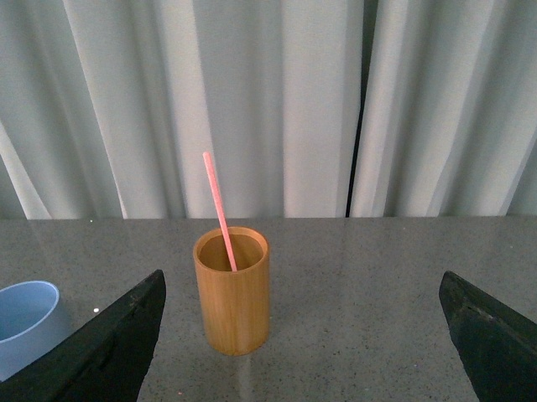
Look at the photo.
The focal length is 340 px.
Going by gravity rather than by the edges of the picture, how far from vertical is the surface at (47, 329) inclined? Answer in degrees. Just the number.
6
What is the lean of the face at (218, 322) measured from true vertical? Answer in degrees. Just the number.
1
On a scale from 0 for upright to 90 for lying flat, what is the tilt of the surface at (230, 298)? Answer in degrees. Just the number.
1
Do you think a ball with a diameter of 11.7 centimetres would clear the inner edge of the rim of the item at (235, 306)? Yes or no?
No.
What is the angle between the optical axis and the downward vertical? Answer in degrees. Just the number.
61
